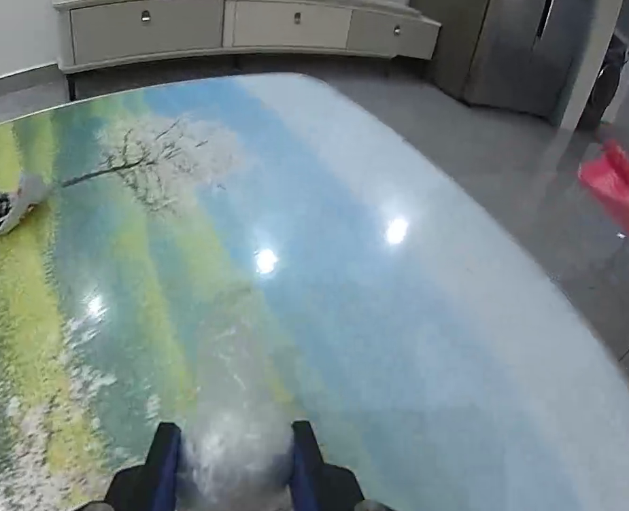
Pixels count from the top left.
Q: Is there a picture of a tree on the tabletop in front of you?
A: Yes, a tree with dark branches is printed on the left part of the tabletop.
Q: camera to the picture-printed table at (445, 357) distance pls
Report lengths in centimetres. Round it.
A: 18
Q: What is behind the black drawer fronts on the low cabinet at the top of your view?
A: The drawer fronts on that low cabinet are light grey or off-white, not black.
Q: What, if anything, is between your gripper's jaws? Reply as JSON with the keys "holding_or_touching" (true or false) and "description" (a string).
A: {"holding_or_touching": true, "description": "a clear, shiny, crinkled plastic-like item"}
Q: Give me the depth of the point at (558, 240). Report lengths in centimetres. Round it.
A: 129
